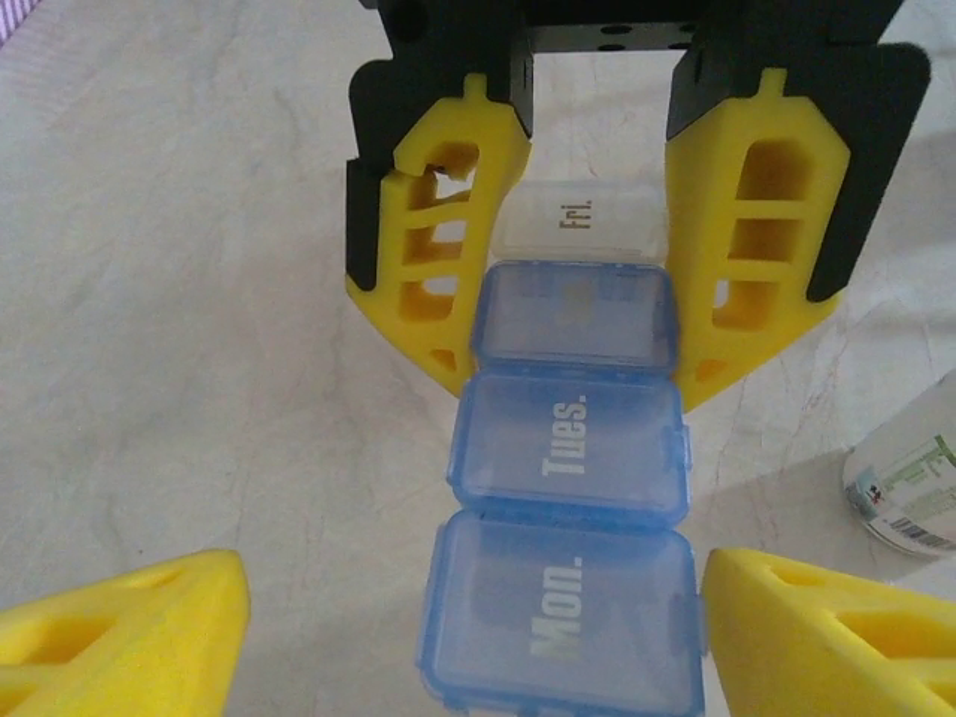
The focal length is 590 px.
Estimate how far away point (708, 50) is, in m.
0.09
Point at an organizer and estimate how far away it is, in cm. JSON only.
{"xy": [562, 604], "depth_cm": 8.5}
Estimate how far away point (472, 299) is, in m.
0.11
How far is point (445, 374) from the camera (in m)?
0.12
